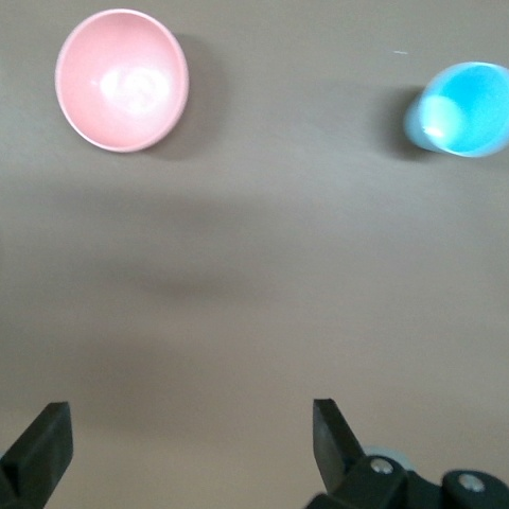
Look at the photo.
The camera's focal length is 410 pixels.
- How far in front of the tool tip does the pink plate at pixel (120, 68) sit along the tool axis, ignoring sideways offset? Tell me briefly.
- It's 31.3 centimeters.
- Side offset from my fingertips to the pink plate? Tell me briefly.
- Roughly 9.7 centimeters to the left for the pink plate.
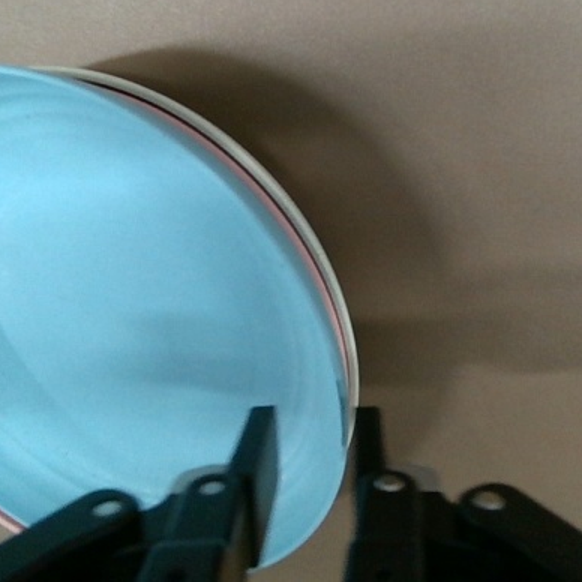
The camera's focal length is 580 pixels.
- How far in front of the tool tip does the blue plate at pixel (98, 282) sit along the tool axis, ignoring sideways offset? Tell me briefly.
- It's 3.9 centimeters.
- Side offset from my fingertips to the blue plate? Tell me briefly.
- Roughly 7.6 centimeters to the left for the blue plate.
